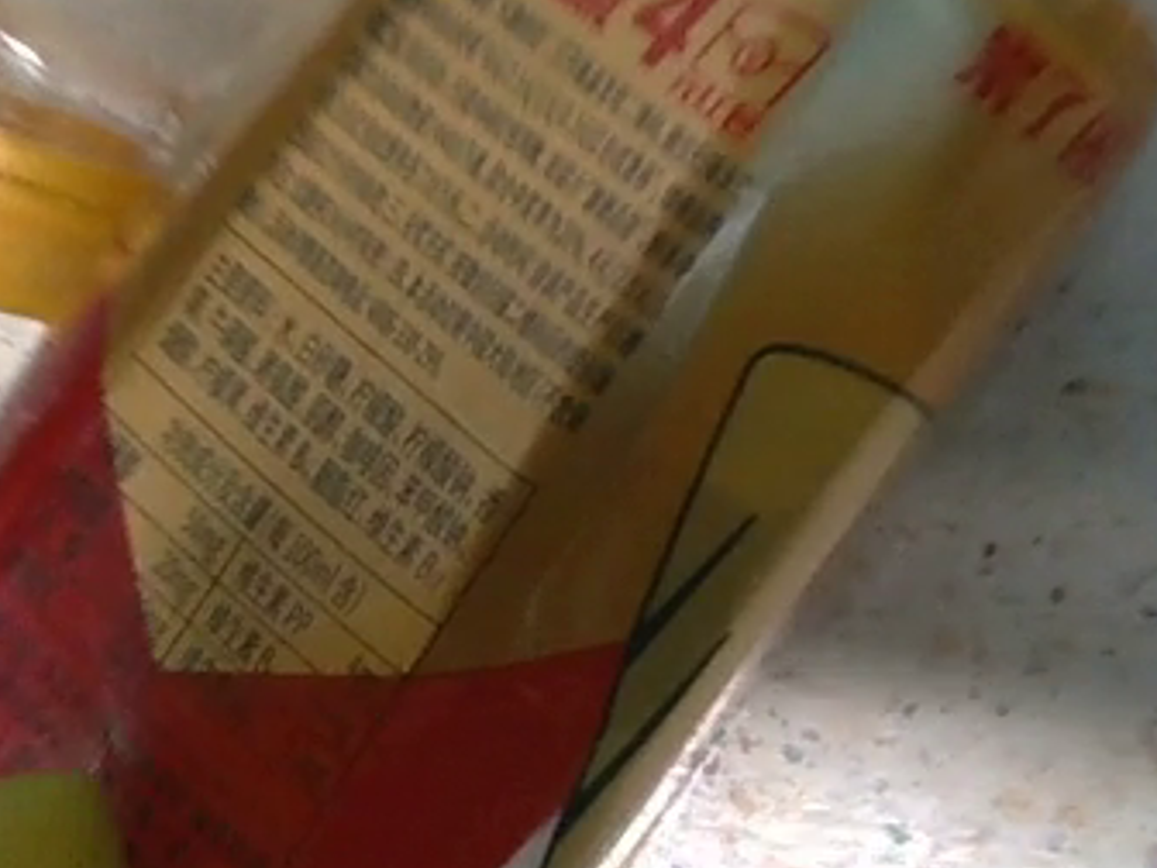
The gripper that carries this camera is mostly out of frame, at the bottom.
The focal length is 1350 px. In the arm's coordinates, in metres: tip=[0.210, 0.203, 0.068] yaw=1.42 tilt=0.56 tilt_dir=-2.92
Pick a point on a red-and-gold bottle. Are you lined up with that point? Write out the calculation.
Red-and-gold bottle: at (590, 363)
Spot straight below the gripper: (896, 686)
Gap right in the picture ~ -0.011 m
Gap up in the picture ~ 0.033 m
Picture right, in the arm's axes = (cos(yaw), sin(yaw)) = (cos(1.42), sin(1.42)) = (0.150, 0.989)
Picture up, in the arm's axes = (-sin(yaw), cos(yaw)) = (-0.989, 0.150)
Move = gap right * picture right + gap up * picture up = -0.011 * (0.150, 0.989) + 0.033 * (-0.989, 0.150) = (-0.034, -0.006) m
Goal = tip + move = (0.210, 0.203) + (-0.034, -0.006) = (0.176, 0.197) m
Length of the move = sqrt((-0.034)**2 + (-0.006)**2) = 0.035 m
Lined up (within 0.02 m)? 0.035 >= 0.02, so no
